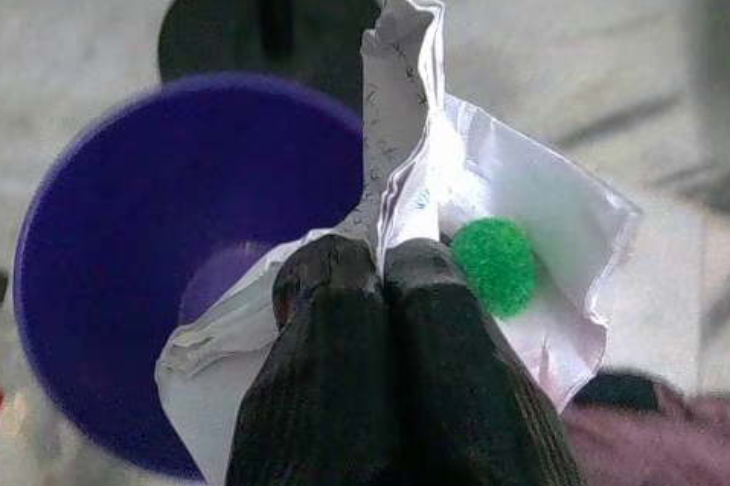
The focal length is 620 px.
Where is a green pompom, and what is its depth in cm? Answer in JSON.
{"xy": [491, 247], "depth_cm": 11.4}
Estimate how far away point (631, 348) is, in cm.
69.2
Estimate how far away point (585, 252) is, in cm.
11.0
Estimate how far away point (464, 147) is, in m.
0.123
